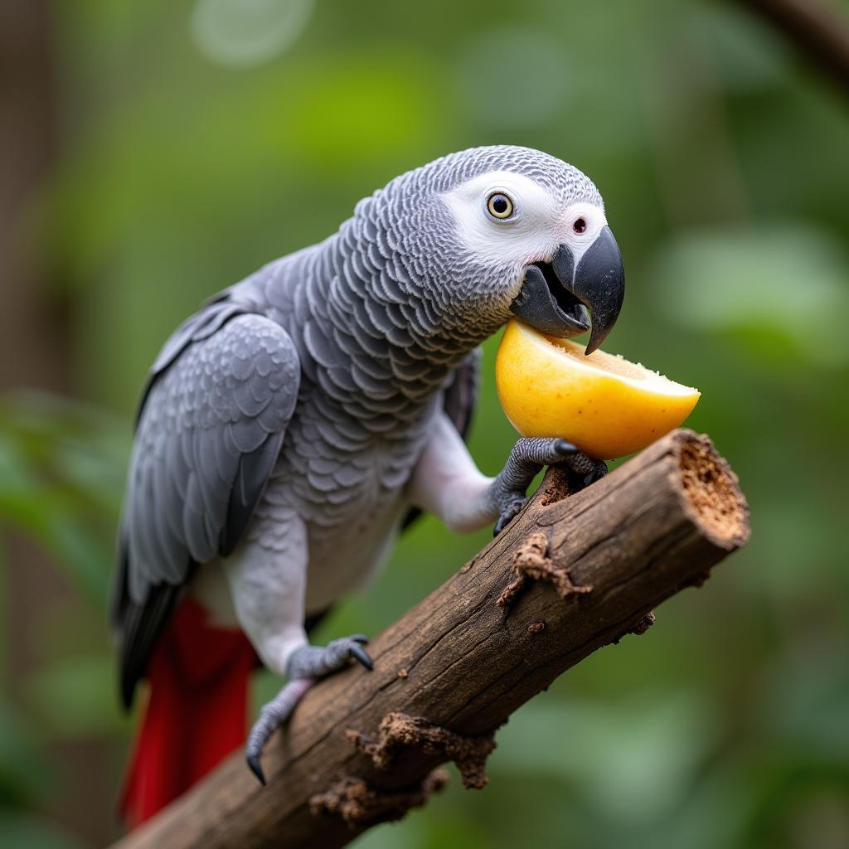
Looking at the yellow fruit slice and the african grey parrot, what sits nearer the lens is the yellow fruit slice.
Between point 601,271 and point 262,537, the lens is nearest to point 601,271.
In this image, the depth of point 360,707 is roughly 51.5 centimeters.
